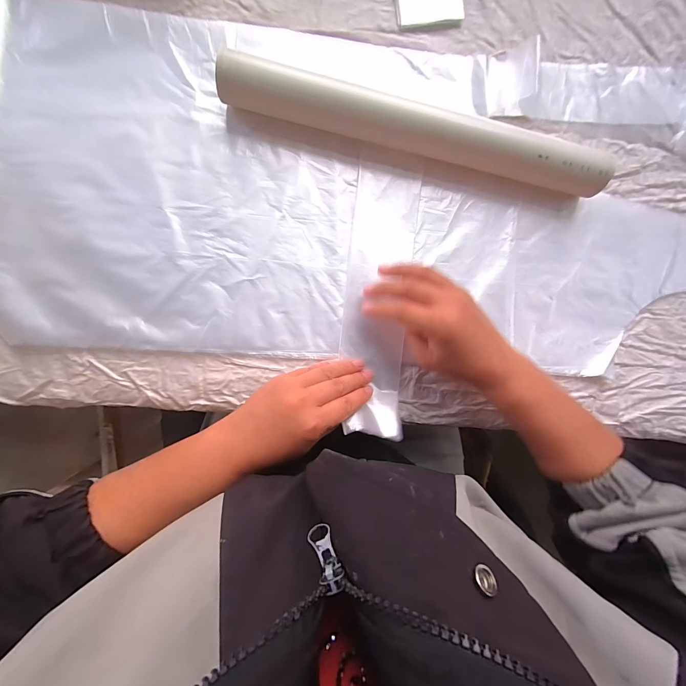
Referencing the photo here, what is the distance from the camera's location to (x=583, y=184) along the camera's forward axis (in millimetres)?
303

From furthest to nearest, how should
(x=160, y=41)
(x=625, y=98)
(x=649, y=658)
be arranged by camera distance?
(x=625, y=98) → (x=160, y=41) → (x=649, y=658)

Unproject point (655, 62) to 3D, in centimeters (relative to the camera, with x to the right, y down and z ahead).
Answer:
(32.8, -29.5, 33.6)

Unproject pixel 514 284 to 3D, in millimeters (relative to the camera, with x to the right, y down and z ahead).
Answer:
(175, -59, 325)

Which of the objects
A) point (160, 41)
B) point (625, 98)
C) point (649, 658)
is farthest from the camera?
point (625, 98)

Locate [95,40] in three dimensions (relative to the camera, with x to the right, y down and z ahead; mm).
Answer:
(-221, -272, 286)

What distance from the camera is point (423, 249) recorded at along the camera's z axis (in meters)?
0.32

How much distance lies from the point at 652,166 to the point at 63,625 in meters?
0.58

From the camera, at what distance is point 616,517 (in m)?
0.23

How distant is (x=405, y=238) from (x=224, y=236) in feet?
0.57

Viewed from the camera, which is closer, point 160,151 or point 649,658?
point 649,658

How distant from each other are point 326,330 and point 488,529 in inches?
8.15

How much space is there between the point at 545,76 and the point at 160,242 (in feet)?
1.34

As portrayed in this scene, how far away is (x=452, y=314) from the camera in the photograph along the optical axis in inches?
9.96

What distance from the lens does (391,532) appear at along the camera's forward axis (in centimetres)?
13.6

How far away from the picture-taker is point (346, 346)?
31.3 centimetres

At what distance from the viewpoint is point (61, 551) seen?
210 mm

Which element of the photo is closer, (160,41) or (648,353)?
(160,41)

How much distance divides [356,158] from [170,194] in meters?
0.18

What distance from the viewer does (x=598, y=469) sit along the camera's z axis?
9.87 inches

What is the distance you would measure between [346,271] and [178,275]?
158 millimetres

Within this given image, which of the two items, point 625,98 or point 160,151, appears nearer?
point 160,151

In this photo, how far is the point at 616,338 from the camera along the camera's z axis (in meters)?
0.33
